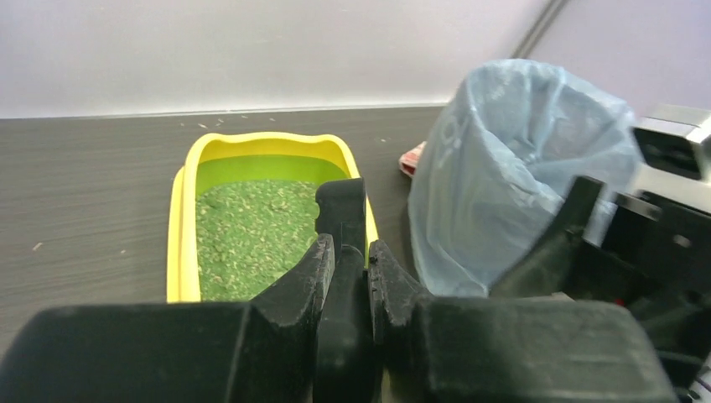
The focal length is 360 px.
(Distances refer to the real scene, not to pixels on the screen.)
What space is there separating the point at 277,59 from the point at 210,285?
0.444 metres

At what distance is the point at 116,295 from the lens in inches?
19.03

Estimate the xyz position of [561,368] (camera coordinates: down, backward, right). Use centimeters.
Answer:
(1.4, -3.1, 1.8)

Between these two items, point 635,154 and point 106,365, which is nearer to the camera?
point 106,365

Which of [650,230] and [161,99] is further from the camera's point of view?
[161,99]

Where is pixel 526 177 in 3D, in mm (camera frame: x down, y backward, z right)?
(-27, -372, 176)

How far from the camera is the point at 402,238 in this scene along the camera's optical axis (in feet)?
2.195

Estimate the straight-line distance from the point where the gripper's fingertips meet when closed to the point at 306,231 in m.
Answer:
0.453

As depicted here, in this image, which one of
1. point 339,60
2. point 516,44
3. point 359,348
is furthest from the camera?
point 516,44

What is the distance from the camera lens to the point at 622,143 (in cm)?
48.1

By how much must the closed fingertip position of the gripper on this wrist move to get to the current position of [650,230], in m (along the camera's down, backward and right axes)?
(0.000, -0.092, 0.202)

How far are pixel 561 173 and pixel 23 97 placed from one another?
2.780 ft

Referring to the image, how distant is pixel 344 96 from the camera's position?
847 mm

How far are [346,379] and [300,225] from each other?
1.738 ft

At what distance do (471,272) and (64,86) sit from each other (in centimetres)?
71.3

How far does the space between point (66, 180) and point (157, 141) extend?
0.150 metres

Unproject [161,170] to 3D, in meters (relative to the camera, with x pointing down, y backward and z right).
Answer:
(-0.058, -0.615, -0.331)

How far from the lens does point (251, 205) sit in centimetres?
59.2

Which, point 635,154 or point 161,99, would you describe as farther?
point 161,99

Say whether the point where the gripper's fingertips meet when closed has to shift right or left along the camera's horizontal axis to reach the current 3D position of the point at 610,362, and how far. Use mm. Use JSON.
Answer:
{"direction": "right", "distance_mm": 25}

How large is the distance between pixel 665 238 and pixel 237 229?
19.93 inches

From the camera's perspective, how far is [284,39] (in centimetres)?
67.4

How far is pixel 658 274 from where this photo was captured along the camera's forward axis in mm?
232

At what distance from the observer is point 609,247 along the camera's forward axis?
27.2 cm

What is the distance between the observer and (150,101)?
0.675 metres

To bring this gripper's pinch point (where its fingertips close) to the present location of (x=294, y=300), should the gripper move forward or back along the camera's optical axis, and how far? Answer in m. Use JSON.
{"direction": "back", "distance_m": 0.066}

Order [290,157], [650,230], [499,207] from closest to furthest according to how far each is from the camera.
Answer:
[650,230]
[499,207]
[290,157]
